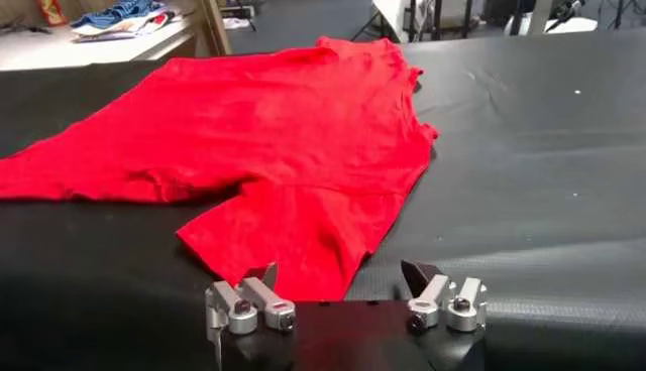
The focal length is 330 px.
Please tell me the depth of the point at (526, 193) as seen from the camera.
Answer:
29.9 cm
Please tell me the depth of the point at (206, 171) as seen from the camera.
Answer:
34.9 cm
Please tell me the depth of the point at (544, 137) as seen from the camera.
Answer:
36.2 cm
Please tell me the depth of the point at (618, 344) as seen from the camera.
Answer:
19.6 cm
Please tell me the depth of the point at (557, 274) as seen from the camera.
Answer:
23.2 cm
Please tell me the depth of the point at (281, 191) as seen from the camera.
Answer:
30.0 cm
